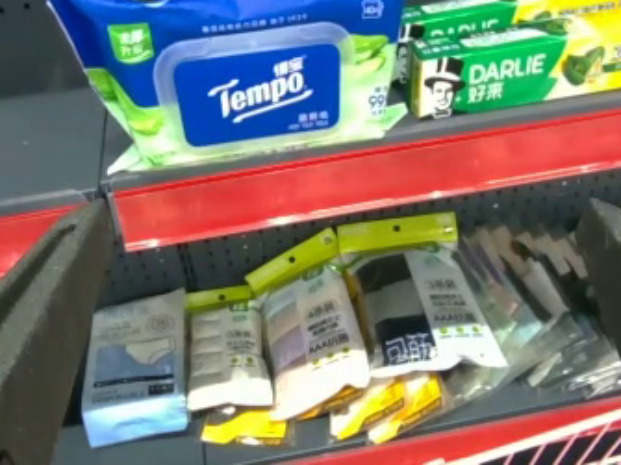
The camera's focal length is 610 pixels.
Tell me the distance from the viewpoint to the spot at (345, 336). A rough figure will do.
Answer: Roughly 69 cm.
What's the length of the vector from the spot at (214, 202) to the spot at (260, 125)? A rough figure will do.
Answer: Roughly 6 cm.
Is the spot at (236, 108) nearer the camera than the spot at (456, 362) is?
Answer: Yes.
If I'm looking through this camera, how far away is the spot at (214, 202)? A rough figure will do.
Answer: Roughly 39 cm.
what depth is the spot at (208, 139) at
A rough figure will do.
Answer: Roughly 36 cm.
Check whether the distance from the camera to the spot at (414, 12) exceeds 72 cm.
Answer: No.
